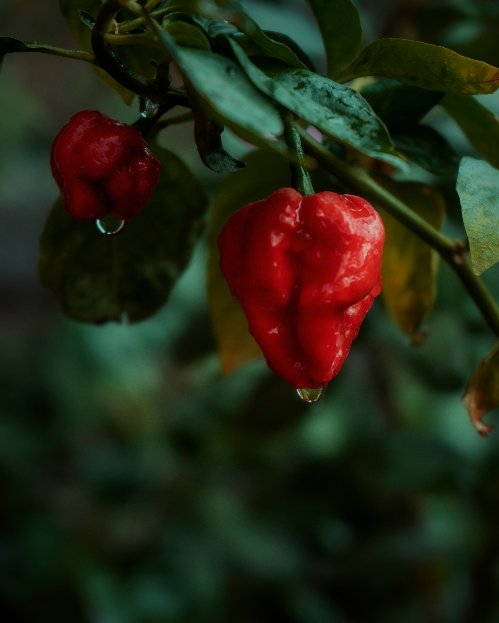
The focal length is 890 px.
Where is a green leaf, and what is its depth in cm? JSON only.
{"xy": [219, 291], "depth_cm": 29.3}
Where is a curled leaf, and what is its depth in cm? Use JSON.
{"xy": [410, 259], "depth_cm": 27.9}
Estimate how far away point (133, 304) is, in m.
0.281
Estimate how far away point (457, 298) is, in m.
0.350
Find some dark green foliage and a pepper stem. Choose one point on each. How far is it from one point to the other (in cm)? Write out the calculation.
Dark green foliage: pixel (126, 253), depth ≈ 27.5 cm
Pepper stem: pixel (300, 157), depth ≈ 20.5 cm
Gap across the image ≈ 5.3 cm
Depth gap = 27.5 - 20.5 = 7.0 cm
Total distance = √(gap across the image² + depth gap²) = √(5.3² + 7.0²) = 8.8 cm
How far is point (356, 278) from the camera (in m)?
0.205
